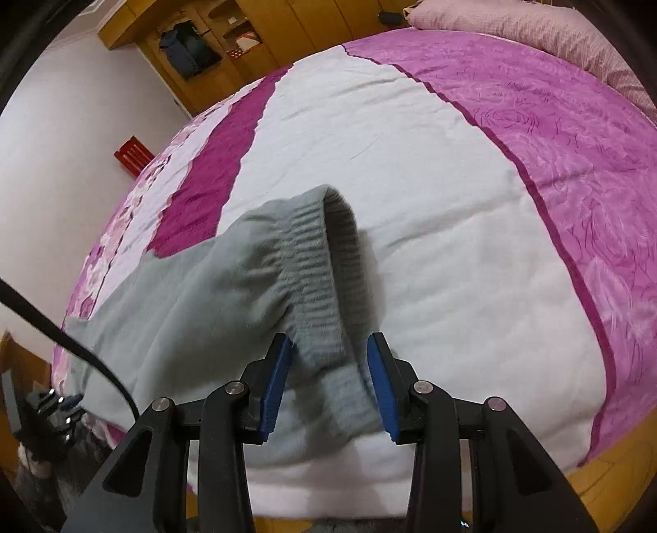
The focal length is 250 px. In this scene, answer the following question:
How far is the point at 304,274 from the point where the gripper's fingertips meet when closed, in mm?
39

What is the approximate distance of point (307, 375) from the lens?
0.399 ft

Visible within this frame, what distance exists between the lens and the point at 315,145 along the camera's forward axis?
10.81 inches

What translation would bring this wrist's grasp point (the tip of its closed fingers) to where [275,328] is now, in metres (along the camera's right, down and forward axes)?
(-0.029, -0.008, 0.000)

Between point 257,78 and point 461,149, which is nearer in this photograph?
point 461,149

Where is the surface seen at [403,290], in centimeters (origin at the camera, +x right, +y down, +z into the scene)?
(4.4, 0.9, 14.1)

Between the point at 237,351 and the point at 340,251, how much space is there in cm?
8.2

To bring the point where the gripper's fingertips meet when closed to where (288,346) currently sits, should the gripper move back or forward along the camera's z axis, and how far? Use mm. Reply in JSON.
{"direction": "back", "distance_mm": 22}

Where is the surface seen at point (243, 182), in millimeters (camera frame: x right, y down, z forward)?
(-110, -118, 298)

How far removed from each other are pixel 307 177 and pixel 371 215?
0.10m

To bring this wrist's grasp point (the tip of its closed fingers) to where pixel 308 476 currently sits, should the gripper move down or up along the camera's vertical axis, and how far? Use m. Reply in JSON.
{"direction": "down", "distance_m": 0.072}

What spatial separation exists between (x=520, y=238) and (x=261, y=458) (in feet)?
0.68

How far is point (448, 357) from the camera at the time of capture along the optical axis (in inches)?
4.41

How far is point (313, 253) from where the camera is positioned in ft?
0.41

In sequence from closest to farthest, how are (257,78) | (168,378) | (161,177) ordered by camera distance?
1. (168,378)
2. (161,177)
3. (257,78)

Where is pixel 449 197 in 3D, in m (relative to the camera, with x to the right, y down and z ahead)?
(0.088, -0.056, 0.162)

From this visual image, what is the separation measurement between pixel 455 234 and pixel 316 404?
5.15 inches

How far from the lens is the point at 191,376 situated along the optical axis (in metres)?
0.13

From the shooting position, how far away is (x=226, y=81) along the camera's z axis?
88.44 inches

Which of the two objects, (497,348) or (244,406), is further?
(497,348)

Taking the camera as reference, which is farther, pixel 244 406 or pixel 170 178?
pixel 170 178

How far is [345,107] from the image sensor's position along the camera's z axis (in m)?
0.31

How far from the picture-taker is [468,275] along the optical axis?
0.423 feet

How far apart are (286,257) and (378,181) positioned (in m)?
0.12

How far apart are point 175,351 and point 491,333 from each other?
182 millimetres

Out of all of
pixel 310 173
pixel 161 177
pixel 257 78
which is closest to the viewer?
pixel 310 173

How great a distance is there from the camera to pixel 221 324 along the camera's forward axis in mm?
133
